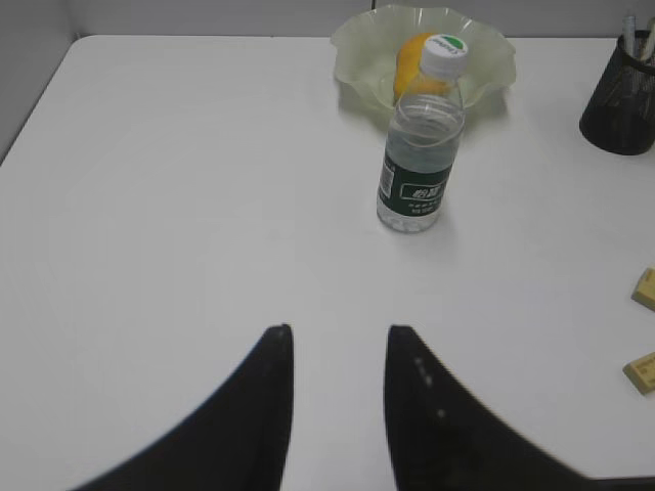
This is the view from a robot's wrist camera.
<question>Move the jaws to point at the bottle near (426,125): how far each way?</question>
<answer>2.7in to the right and 0.5in up</answer>
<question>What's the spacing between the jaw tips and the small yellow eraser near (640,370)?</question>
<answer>~13.2in</answer>
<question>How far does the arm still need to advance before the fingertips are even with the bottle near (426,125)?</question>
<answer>~10.9in</answer>
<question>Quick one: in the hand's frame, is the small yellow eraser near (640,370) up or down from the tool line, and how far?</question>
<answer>5.9in down</answer>
